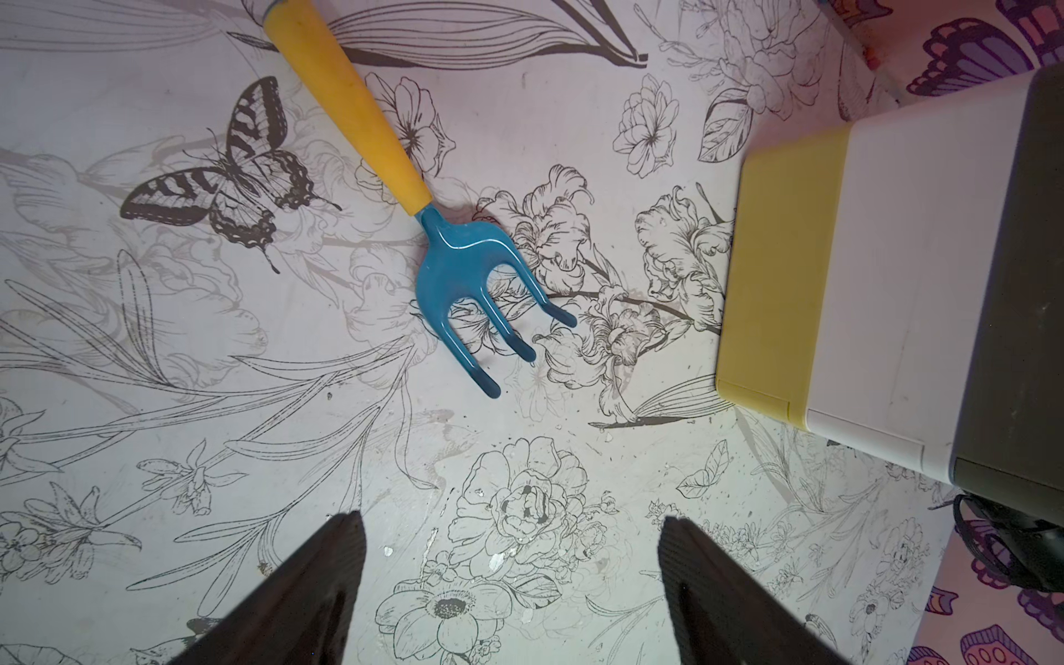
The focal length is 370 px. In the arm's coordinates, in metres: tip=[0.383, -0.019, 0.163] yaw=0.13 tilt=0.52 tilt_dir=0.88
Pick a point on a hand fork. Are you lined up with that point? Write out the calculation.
Hand fork: pixel (471, 247)
Going straight down, the gripper lands at: (420, 382)
Gap right in the picture: about 0.030 m
Gap up in the picture: about 0.079 m
Picture right, in the arm's axes = (cos(yaw), sin(yaw)) = (cos(0.13), sin(0.13)) = (0.992, 0.130)
Picture up, in the arm's axes = (-sin(yaw), cos(yaw)) = (-0.130, 0.992)
Move = gap right * picture right + gap up * picture up = 0.030 * (0.992, 0.130) + 0.079 * (-0.130, 0.992) = (0.019, 0.082) m
Target = tip + move = (0.383, -0.019) + (0.019, 0.082) = (0.402, 0.063) m
Length of the move = sqrt(0.019^2 + 0.082^2) = 0.084 m
Lined up (within 0.02 m)? 0.084 >= 0.02, so no
